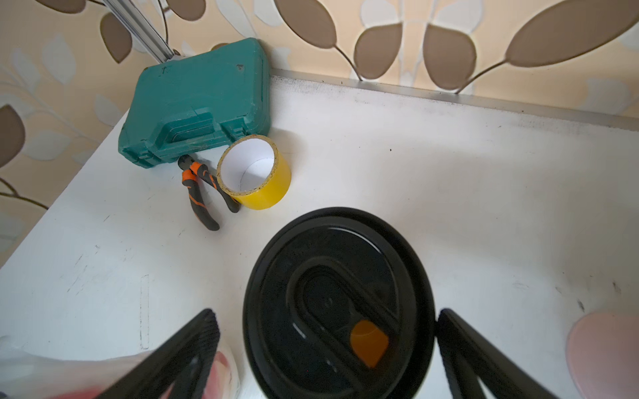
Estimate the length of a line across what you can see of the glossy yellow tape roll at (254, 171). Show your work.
True size ≈ 10.0 cm
Edge pixels: (233, 143), (273, 205)
Apparent size = √((273 − 233)² + (205 − 143)²) = 74 px
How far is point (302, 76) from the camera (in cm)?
43.0
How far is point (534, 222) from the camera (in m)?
0.256
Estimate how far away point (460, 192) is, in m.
0.286
